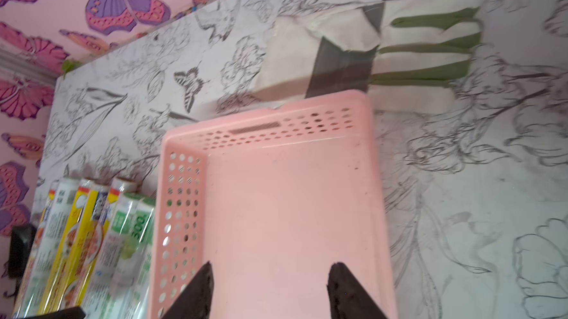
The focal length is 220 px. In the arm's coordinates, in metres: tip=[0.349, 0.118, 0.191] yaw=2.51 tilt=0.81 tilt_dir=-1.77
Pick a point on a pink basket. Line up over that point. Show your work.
Pink basket: at (270, 192)
Spot straight below the gripper: (335, 238)
Error right in the image ≈ -0.082 m
Error up in the image ≈ 0.053 m
Image right, in the arm's axes = (cos(yaw), sin(yaw)) = (cos(2.51), sin(2.51)) = (-0.807, 0.590)
Image up, in the arm's axes = (-sin(yaw), cos(yaw)) = (-0.590, -0.807)
Move = error right · image right + error up · image up = -0.082 · (-0.807, 0.590) + 0.053 · (-0.590, -0.807) = (0.035, -0.091) m
Goal = tip + move = (0.349, 0.118) + (0.035, -0.091) = (0.384, 0.027) m
Distance to move = √(0.035² + (-0.091)²) = 0.097 m
Lined up before the move (within 0.02 m)? 0.097 ≥ 0.02, so no
